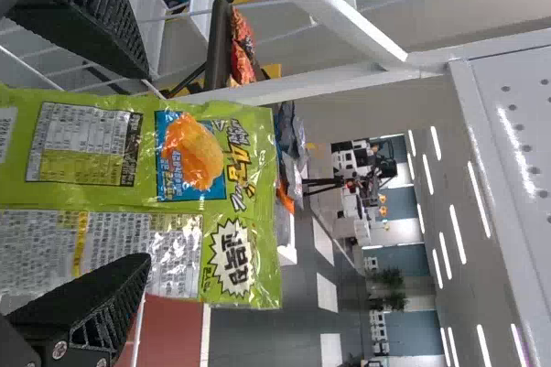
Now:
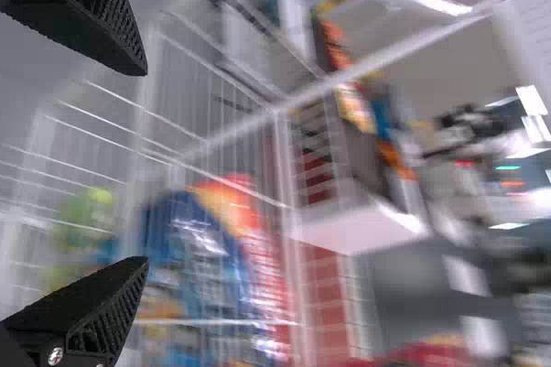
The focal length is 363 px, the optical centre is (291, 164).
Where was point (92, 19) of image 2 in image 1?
on the gripper
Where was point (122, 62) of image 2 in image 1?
on the gripper
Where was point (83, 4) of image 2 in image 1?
on the gripper
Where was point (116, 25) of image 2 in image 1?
on the gripper
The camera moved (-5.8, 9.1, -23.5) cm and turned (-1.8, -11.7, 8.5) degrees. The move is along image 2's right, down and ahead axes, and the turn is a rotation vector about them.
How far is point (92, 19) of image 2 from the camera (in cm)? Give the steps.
Same point in image 1: it moves with the camera, so can't triangulate
Estimated depth ~ 11.4 cm
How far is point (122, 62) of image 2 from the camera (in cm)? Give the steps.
Same point in image 1: it moves with the camera, so can't triangulate
Estimated depth ~ 14.5 cm
